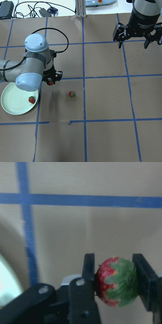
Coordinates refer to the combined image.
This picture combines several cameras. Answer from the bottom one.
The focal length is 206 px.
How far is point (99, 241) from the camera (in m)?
0.191
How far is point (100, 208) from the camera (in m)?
0.182
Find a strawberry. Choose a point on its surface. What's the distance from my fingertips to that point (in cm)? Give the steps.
Where the fingertips would meet: pixel (115, 268), depth: about 15.9 cm
Strawberry: pixel (117, 281), depth: about 12.7 cm
Forward = object depth - fingertip depth = 12.7 - 15.9 = -3.2 cm
Right of the fingertips: about -0.1 cm
Down from the fingertips: about 0.0 cm
Distance = sqrt(forward^2 + right^2 + down^2) = sqrt((-3.2)^2 + (-0.1)^2 + 0.0^2) = 3.2 cm
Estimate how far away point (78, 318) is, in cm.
7.9
